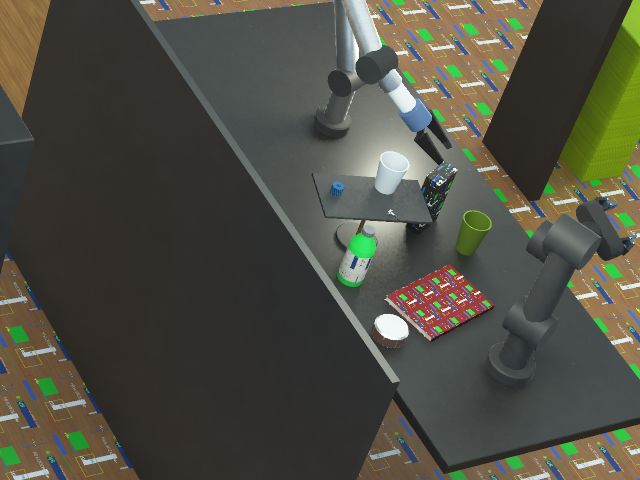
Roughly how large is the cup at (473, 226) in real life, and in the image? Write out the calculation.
Physical span ≈ 11.4 cm
Opposite edges: (461, 253), (481, 212)
Apparent span = √((481 − 461)² + (253 − 212)²) = 46 px
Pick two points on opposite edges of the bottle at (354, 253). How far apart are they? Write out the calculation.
Physical span ≈ 6.2 cm
Opposite edges: (346, 250), (370, 260)
Apparent span = √((370 − 346)² + (260 − 250)²) = 26 px
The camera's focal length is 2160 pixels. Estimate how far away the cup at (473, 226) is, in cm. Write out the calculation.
Distance from the camera = focal length × physical span / apparent span = 2160 × 11.4 / 46 = 535.3 cm
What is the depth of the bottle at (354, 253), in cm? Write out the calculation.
Distance from the camera = focal length × physical span / apparent span = 2160 × 6.2 / 26 = 515.1 cm
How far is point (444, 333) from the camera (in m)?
5.129
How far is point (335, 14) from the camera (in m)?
5.399
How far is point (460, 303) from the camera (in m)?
5.213
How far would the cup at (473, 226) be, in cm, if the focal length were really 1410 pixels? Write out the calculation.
Distance from the camera = focal length × physical span / apparent span = 1410 × 11.4 / 46 = 349.4 cm
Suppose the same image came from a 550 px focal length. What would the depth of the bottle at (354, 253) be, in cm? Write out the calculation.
Distance from the camera = focal length × physical span / apparent span = 550 × 6.2 / 26 = 131.2 cm
